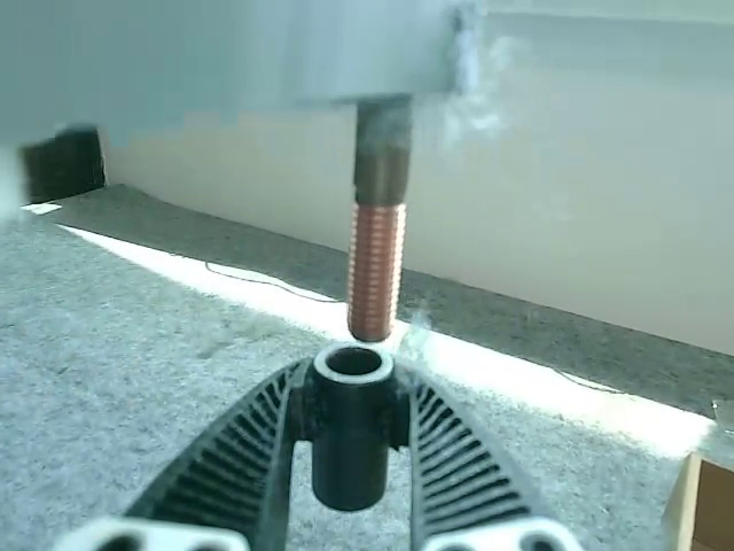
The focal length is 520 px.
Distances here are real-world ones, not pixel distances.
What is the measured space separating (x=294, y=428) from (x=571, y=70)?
395 millimetres

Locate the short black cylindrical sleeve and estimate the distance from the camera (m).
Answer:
[348, 442], 0.115 m

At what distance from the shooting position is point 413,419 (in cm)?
10.6

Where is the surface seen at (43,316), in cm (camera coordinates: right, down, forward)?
(-27.3, 3.2, 42.0)

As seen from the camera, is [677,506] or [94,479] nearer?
[677,506]

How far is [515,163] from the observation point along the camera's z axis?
45.7 cm

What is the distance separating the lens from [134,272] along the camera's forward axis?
1.640 ft

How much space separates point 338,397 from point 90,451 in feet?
0.819

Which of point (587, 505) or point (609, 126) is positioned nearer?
point (587, 505)

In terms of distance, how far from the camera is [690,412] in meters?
0.356

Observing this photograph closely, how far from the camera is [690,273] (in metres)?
0.421

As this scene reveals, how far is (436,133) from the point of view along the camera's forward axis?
0.481 metres

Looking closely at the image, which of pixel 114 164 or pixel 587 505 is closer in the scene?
pixel 587 505

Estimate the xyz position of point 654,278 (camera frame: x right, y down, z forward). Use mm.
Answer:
(230, 2, 436)

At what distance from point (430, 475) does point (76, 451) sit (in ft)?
0.917

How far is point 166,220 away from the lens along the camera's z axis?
0.628 meters

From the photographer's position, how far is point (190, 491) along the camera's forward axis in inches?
3.28

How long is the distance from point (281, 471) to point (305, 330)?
13.10 inches
